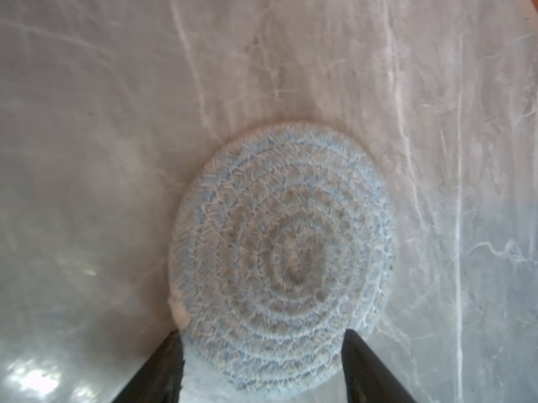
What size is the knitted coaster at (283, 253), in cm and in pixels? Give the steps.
Actual size ≈ 11.2 cm
Opposite edges: (278, 124), (284, 395)
Size in the image = sqrt((284 - 278)^2 + (395 - 124)^2) = 271 px
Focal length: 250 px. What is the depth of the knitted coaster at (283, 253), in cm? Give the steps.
Depth = focal length * actual size / size in the image = 250 * 11.2 / 271 = 10.3 cm
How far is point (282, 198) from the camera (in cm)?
10.6
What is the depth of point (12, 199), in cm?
7.7
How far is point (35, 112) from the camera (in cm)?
7.7
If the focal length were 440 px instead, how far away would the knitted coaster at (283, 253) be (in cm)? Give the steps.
Depth = focal length * actual size / size in the image = 440 * 11.2 / 271 = 18.2 cm
